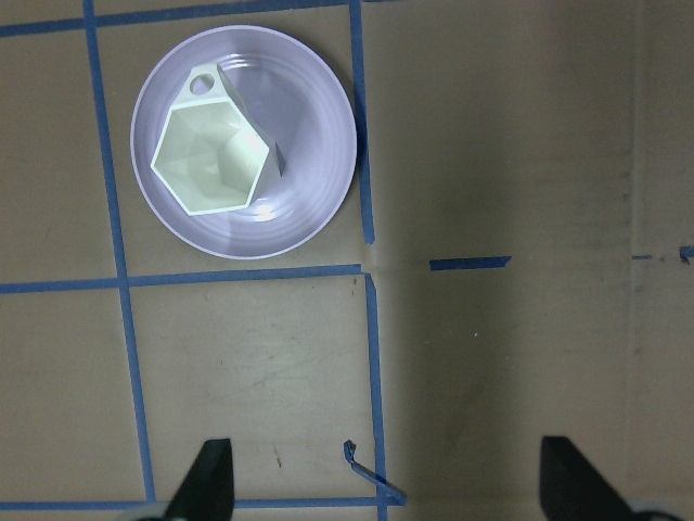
The end effector reaches the plate @ (x=295, y=98) with its fingertips after moving 6.2 centimetres left, 16.8 centimetres up and 29.9 centimetres forward.
